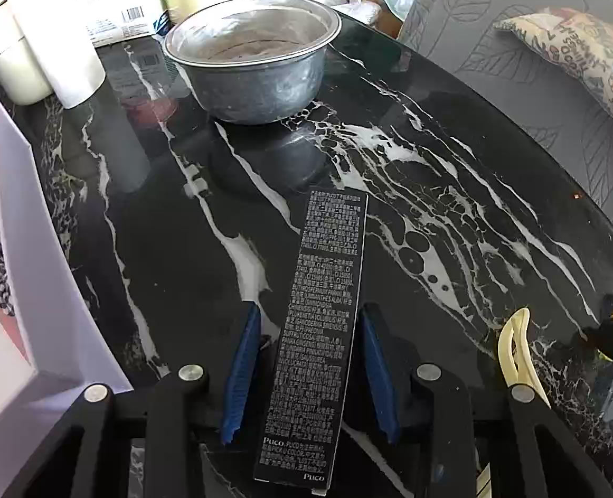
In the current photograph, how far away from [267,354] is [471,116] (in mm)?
194

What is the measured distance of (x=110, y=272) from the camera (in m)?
0.14

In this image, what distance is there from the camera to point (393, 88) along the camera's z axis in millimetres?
198

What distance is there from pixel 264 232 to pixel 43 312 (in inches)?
5.06

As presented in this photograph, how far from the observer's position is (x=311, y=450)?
0.09 metres

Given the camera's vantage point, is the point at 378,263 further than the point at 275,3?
No

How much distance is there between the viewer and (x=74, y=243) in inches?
5.84

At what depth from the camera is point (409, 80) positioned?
20.4cm

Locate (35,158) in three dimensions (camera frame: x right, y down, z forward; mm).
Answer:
(-213, -67, 180)

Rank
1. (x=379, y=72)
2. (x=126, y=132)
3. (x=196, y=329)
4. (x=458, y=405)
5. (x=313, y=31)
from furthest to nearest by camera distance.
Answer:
(x=379, y=72) → (x=126, y=132) → (x=313, y=31) → (x=196, y=329) → (x=458, y=405)

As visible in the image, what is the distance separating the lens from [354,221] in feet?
0.42

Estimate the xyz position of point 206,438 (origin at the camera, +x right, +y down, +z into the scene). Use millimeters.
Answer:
(-24, 47, 67)

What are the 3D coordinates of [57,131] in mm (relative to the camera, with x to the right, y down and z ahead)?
(-203, -91, 193)

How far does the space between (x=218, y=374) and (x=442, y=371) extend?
2.37 inches

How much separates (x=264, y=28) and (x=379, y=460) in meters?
0.25

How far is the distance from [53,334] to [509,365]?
0.699ft

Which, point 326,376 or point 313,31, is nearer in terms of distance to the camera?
point 326,376

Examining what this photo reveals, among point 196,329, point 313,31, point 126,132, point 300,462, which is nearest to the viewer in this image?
point 300,462

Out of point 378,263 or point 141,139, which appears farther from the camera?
point 141,139

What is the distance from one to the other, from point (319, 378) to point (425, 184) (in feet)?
0.37

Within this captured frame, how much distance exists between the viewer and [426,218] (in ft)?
0.50

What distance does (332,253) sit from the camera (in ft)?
0.40

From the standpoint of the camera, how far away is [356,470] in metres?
0.10
